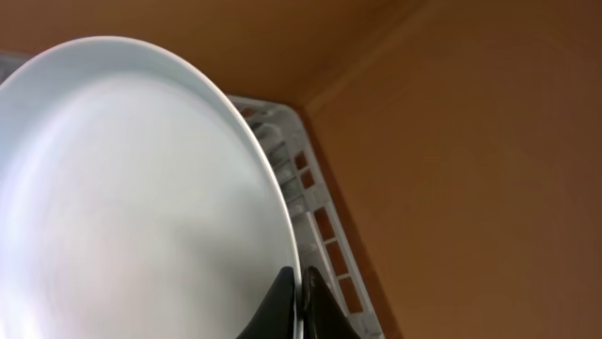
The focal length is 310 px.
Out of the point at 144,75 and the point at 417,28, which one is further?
the point at 417,28

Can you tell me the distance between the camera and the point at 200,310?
122 millimetres

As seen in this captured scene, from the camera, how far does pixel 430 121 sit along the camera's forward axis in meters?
0.51

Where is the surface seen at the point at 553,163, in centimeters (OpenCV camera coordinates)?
(33.8, -0.7, 39.9)

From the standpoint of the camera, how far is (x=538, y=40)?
414 mm

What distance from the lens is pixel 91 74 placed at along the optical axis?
0.418 feet

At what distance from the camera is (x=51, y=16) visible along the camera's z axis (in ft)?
1.04

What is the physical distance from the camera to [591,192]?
1.235 feet

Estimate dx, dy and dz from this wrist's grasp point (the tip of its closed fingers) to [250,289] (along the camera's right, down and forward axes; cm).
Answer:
(-1.7, 1.0, 1.8)

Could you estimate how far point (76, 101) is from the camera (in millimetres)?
133

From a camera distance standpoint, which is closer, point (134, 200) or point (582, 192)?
point (134, 200)

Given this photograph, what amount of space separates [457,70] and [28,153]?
529 mm

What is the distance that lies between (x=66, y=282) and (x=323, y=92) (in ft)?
1.87

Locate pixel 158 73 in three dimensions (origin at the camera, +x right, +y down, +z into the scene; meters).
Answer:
(-0.054, -0.037, 0.118)

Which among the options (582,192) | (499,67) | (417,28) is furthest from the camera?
(417,28)

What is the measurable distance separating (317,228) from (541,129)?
33.9 centimetres

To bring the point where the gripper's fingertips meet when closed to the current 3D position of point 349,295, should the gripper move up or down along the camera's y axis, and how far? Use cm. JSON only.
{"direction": "down", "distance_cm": 14.9}

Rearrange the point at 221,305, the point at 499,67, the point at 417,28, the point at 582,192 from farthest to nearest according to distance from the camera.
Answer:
1. the point at 417,28
2. the point at 499,67
3. the point at 582,192
4. the point at 221,305

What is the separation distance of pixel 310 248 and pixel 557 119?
0.38 m

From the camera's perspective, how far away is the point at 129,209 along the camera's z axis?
0.13 m

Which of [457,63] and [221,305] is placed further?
[457,63]

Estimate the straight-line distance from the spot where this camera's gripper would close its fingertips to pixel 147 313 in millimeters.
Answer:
78

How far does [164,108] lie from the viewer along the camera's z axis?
12.1 centimetres

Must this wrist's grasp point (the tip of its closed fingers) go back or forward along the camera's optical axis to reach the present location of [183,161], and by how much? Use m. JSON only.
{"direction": "forward", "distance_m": 0.024}

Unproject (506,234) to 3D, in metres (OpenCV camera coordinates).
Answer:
(0.296, 0.094, 0.430)

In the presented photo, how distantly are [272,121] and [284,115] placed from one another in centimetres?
2.2

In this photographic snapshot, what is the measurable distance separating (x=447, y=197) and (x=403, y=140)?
11.8 cm
